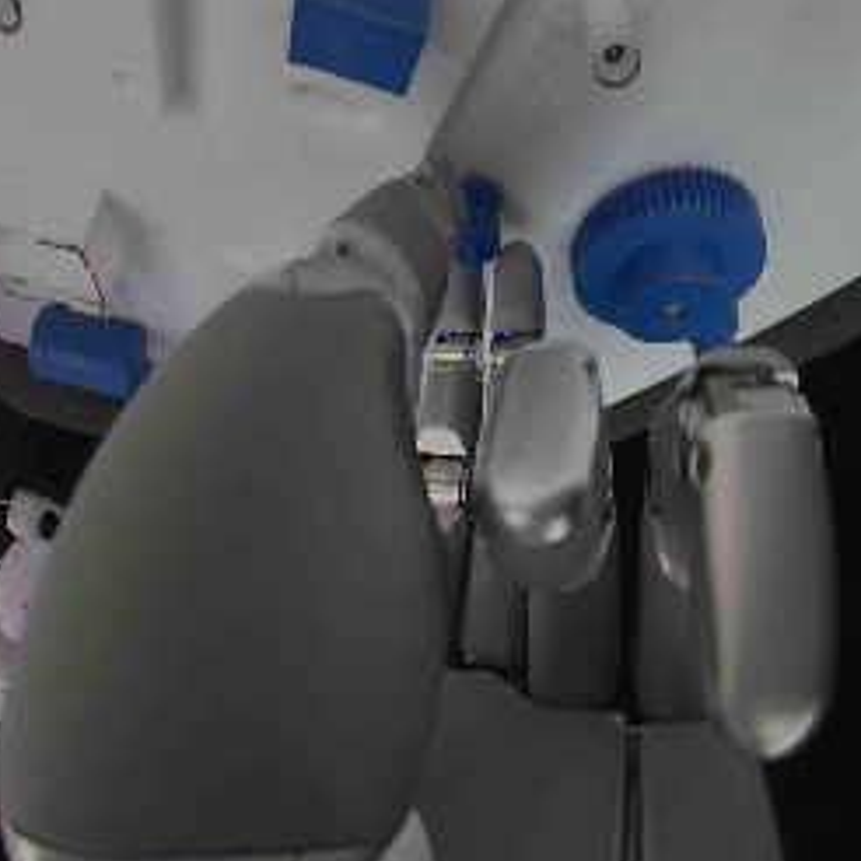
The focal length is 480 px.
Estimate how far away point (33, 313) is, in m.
0.234
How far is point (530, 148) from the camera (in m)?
0.112
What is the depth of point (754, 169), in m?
0.098
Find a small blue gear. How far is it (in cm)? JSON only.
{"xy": [670, 253], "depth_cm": 11.3}
